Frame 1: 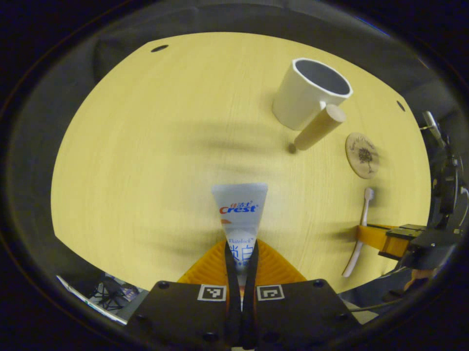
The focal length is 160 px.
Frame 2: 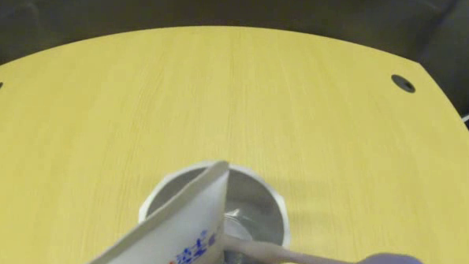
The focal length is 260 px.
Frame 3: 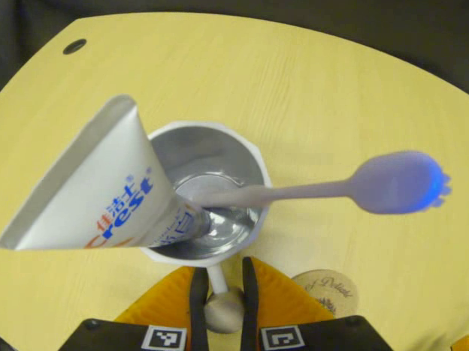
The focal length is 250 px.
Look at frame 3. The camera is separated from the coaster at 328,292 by 20.8 cm.
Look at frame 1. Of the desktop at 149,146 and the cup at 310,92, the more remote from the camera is the desktop.
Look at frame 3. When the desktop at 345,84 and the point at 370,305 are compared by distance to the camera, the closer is the point at 370,305.
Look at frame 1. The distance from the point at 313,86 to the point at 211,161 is 16.7 cm.
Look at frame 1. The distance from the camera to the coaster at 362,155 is 21.8 cm.
